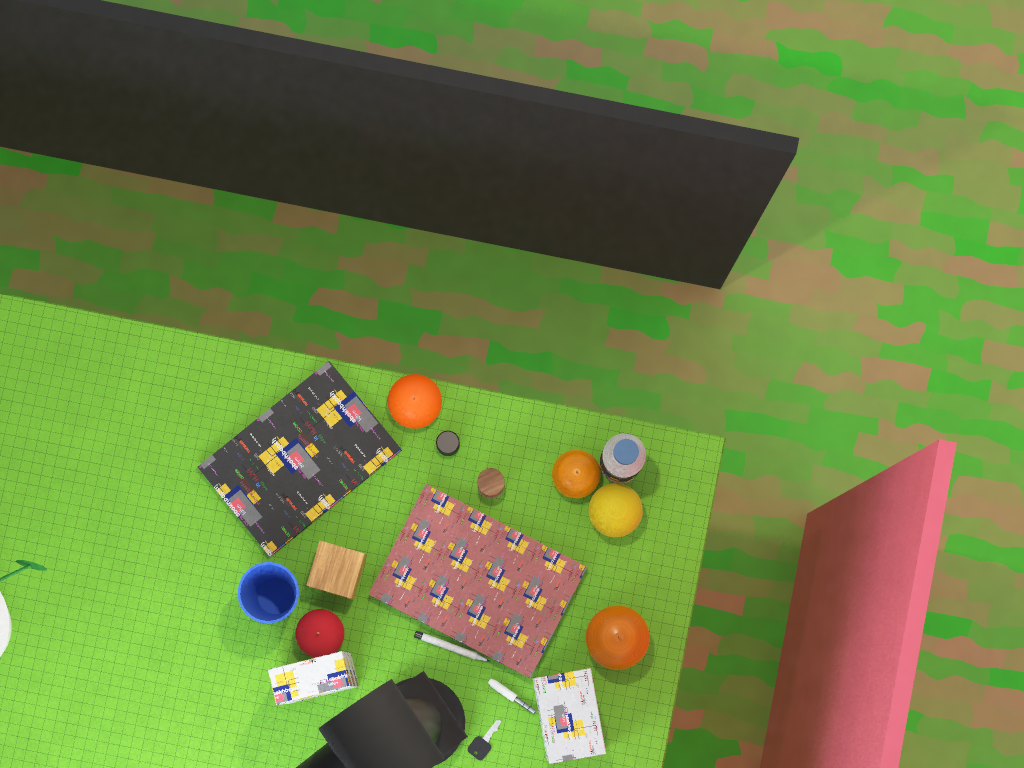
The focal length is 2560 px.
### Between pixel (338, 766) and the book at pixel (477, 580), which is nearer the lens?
Pixel (338, 766).

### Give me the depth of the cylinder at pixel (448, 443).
Approximately 10.3 ft.

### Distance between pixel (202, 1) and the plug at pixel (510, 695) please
Approximately 5.1 ft.

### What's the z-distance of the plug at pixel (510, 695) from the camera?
Approximately 10.3 ft.

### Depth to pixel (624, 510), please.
Approximately 10.2 ft.

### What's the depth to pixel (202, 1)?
Approximately 13.8 ft.

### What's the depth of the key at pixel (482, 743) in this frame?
Approximately 10.3 ft.

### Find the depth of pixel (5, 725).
Approximately 10.3 ft.

